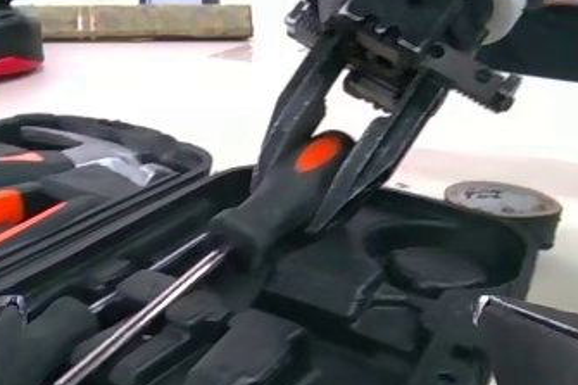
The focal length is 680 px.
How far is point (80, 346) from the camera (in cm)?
20.5
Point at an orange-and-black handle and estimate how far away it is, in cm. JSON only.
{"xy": [287, 197], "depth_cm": 24.7}
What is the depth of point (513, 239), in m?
0.254
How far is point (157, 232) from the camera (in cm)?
26.3
